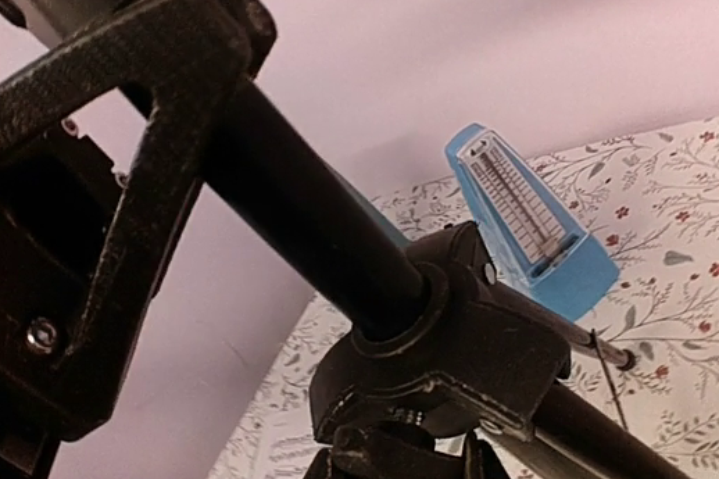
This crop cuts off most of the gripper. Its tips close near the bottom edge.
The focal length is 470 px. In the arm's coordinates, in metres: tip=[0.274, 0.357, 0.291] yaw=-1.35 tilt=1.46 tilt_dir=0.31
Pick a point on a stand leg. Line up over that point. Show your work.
Stand leg: pixel (569, 425)
Where the gripper would land: (404, 464)
Gap right in the picture ≈ 0.032 m
Gap up in the picture ≈ 0.003 m
Picture right, in the arm's axes = (cos(yaw), sin(yaw)) = (cos(-1.35), sin(-1.35)) = (0.219, -0.976)
Picture up, in the arm's axes = (-sin(yaw), cos(yaw)) = (0.976, 0.219)
Move = gap right × picture right + gap up × picture up = 0.032 × (0.219, -0.976) + 0.003 × (0.976, 0.219) = (0.010, -0.031) m
New position = tip + move = (0.274, 0.357) + (0.010, -0.031) = (0.284, 0.326) m
Length of the move = √(0.010² + (-0.031)²) = 0.033 m
Lined up before the move (within 0.02 m)? 0.033 ≥ 0.02, so no
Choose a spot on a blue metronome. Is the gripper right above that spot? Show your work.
Blue metronome: pixel (548, 258)
Where the gripper would land: (404, 464)
Gap right in the picture ≈ 0.003 m
Gap up in the picture ≈ 0.279 m
Picture right, in the arm's axes = (cos(yaw), sin(yaw)) = (cos(-1.35), sin(-1.35)) = (0.219, -0.976)
Picture up, in the arm's axes = (-sin(yaw), cos(yaw)) = (0.976, 0.219)
Move = gap right × picture right + gap up × picture up = 0.003 × (0.219, -0.976) + 0.279 × (0.976, 0.219) = (0.273, 0.058) m
New position = tip + move = (0.274, 0.357) + (0.273, 0.058) = (0.547, 0.415) m
Length of the move = √(0.273² + 0.058²) = 0.279 m
Lined up (within 0.02 m)? 0.279 ≥ 0.02, so no
